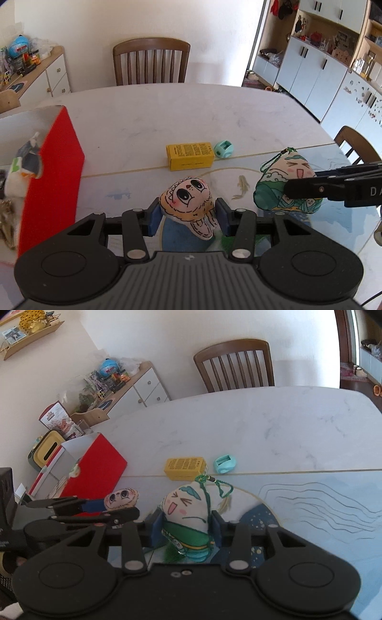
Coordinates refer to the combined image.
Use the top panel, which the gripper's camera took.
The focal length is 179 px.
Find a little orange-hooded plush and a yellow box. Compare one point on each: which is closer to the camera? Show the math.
Little orange-hooded plush: at (188, 202), depth ≈ 13.6 cm
Yellow box: at (190, 156), depth ≈ 26.9 cm
Comparison: 13.6 < 26.9
Closer: little orange-hooded plush
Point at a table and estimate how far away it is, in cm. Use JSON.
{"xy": [167, 119], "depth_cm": 37.5}
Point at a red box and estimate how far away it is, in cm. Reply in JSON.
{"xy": [51, 172], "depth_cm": 15.8}
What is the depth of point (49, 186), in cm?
14.9
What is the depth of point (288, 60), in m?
1.92
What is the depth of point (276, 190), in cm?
16.1
